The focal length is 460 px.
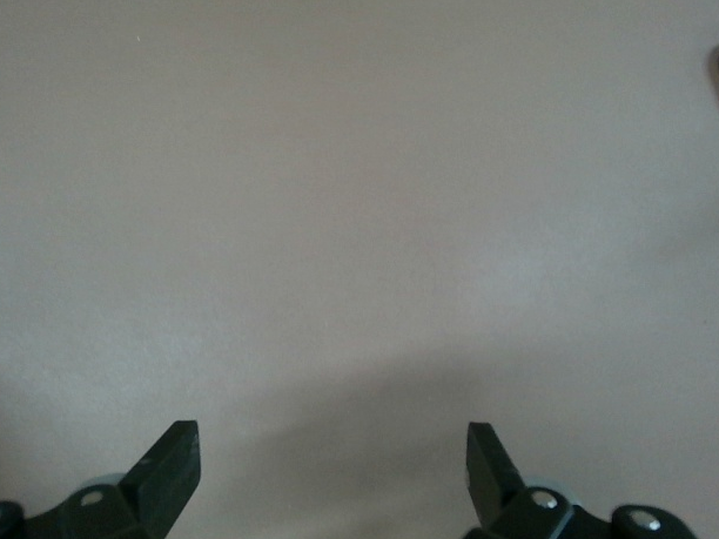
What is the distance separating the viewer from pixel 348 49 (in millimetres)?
349

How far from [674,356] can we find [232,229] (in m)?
0.330

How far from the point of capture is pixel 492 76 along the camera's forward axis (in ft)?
1.193

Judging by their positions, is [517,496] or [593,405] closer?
[517,496]

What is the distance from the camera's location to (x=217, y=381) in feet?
0.920

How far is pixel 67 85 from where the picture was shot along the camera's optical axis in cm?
31.0

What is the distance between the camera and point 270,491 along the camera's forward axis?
0.885 ft

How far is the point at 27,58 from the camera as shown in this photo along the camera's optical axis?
31.0 cm

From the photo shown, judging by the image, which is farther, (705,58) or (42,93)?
(705,58)

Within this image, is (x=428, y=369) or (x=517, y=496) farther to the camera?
(x=428, y=369)

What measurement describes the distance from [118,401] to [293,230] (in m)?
0.150

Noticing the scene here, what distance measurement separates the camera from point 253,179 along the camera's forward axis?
31.4 centimetres

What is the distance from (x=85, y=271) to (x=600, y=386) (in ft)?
1.154

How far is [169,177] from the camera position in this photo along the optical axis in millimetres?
306

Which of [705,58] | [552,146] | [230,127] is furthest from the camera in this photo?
[705,58]

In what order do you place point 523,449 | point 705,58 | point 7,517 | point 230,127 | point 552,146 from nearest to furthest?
point 7,517 → point 523,449 → point 230,127 → point 552,146 → point 705,58

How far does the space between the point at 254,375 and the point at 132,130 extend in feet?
0.607

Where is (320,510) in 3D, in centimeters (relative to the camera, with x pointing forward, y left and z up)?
(27.1, 2.4, -14.5)

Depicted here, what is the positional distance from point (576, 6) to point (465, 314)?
29.5 centimetres

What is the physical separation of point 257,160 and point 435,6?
0.199 m

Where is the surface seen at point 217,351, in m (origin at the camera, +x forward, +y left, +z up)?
(0.284, 0.089, -0.051)

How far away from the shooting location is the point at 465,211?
13.06 inches

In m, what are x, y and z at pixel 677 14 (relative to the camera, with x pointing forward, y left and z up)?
(0.409, -0.286, 0.230)
